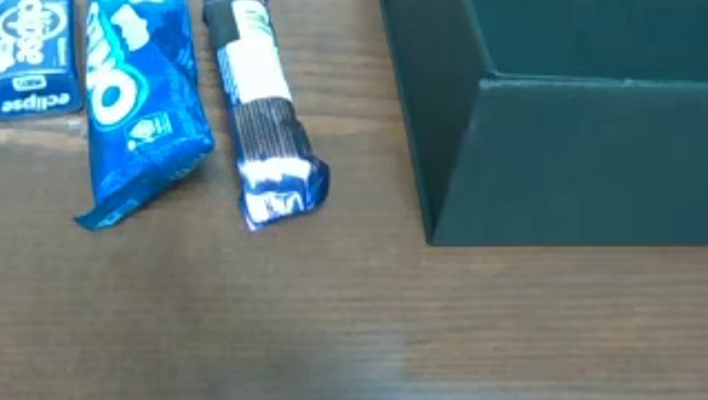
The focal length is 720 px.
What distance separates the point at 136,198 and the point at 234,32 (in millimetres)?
95

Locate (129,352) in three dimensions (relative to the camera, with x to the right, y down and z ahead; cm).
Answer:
(-7.7, 5.2, 23.7)

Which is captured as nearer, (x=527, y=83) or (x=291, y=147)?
(x=527, y=83)

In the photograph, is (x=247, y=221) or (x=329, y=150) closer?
(x=247, y=221)

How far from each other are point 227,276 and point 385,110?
0.12 meters

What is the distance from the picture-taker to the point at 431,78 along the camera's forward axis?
0.943 feet

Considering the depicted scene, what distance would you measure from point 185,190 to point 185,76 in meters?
0.04

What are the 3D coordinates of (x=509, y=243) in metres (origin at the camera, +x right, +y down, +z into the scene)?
(0.059, 0.017, 0.286)

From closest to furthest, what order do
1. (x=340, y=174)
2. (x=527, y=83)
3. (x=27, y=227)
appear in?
(x=527, y=83), (x=27, y=227), (x=340, y=174)

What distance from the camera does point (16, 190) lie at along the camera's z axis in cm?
28.1

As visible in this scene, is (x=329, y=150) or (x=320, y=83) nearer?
(x=329, y=150)

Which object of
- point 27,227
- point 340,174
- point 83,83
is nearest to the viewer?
point 27,227

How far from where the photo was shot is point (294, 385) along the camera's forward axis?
0.775ft

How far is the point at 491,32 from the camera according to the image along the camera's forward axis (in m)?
0.38

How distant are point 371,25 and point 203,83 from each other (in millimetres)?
99

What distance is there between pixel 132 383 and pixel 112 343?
17 millimetres

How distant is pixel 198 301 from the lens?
255mm

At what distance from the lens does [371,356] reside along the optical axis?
9.73 inches

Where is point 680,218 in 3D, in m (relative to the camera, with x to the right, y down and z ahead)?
(0.121, 0.008, 0.283)

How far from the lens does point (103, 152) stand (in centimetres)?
26.0

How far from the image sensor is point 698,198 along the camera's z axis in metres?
0.27

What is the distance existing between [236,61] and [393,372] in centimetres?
14.7

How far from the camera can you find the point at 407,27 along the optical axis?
1.102 ft
